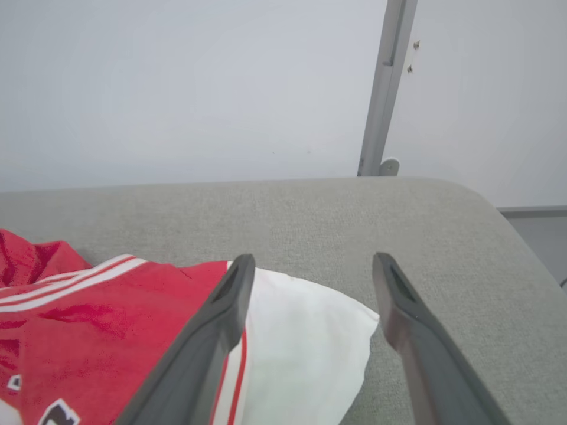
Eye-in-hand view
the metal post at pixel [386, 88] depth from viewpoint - 52.7 centimeters
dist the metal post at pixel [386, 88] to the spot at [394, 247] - 35.9 centimeters
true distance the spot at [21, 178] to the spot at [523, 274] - 78.6 centimeters
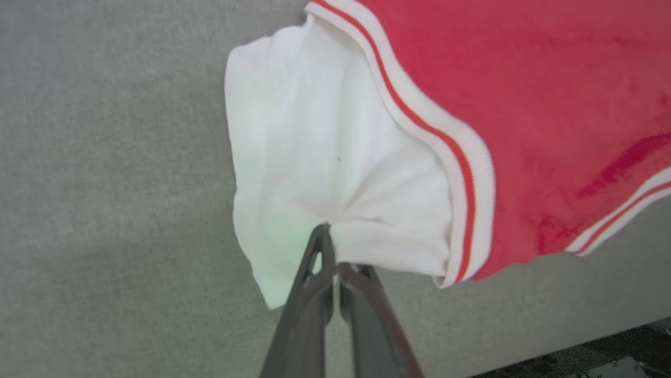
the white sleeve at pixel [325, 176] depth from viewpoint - 15.5 centimeters
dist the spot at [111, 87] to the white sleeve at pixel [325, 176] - 13.8 centimeters
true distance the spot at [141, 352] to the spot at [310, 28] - 20.3 centimeters
